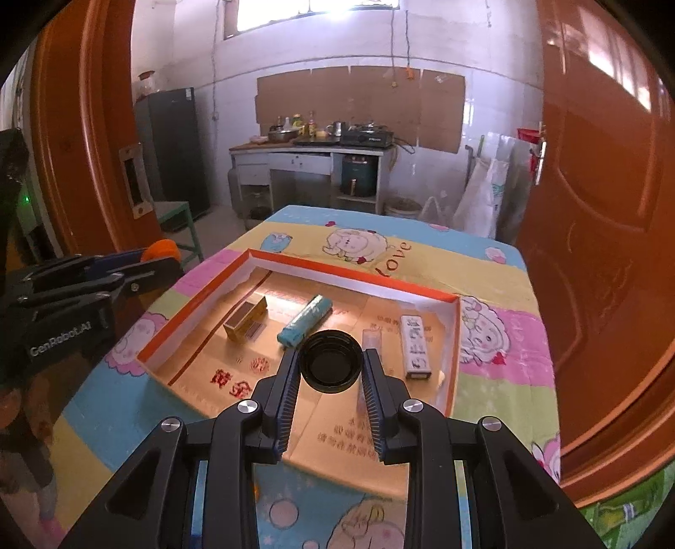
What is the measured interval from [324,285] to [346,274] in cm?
3.8

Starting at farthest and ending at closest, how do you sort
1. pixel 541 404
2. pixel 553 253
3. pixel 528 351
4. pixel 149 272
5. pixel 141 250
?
pixel 553 253
pixel 528 351
pixel 541 404
pixel 141 250
pixel 149 272

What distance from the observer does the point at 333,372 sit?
0.404 feet

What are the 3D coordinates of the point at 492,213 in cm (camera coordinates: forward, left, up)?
(117.6, -86.4, 40.6)

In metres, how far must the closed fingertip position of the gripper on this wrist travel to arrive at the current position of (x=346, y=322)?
0.165

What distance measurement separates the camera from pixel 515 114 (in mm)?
1254

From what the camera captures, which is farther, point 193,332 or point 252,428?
point 193,332

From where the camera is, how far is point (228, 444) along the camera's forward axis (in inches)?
2.32

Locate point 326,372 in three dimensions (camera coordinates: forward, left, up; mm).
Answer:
(123, 3, -41)

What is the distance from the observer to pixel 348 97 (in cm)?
166.7

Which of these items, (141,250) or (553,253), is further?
(553,253)

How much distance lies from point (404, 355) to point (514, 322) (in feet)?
0.586

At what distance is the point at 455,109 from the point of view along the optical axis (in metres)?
1.445

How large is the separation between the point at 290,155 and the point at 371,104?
2.584ft

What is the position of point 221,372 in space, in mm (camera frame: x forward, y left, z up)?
(241, 115, -86)

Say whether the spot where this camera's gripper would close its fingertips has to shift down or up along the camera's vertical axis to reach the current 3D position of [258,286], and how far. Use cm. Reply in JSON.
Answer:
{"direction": "up", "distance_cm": 4.0}

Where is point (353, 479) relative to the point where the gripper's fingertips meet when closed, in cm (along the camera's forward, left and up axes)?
(3.4, -1.5, -11.2)

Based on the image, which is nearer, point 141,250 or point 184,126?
point 141,250

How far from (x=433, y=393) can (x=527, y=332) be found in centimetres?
17.7

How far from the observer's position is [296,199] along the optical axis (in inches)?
82.57

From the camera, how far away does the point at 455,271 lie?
0.382 metres

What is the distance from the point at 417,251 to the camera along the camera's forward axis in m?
0.425

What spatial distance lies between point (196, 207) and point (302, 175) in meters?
1.362

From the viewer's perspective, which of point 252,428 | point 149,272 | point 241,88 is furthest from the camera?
point 241,88

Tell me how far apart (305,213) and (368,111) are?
171.5cm

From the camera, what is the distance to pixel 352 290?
338mm

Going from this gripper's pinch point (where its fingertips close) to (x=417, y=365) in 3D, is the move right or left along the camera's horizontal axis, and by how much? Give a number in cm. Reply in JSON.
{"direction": "right", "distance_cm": 7.9}
